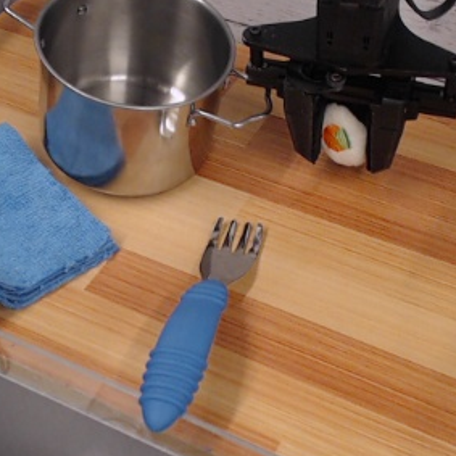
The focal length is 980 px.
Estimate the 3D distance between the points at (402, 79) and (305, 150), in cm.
6.4
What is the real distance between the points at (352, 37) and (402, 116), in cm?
4.6
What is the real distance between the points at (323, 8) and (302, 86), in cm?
4.5
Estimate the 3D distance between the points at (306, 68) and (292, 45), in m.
0.013
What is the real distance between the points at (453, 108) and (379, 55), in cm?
4.5
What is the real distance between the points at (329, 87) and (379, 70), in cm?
3.2
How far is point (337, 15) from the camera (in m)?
0.415
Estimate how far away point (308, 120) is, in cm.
46.3
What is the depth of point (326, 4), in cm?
41.3
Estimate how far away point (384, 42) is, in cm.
43.3
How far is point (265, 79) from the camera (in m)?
0.465
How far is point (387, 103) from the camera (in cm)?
44.1
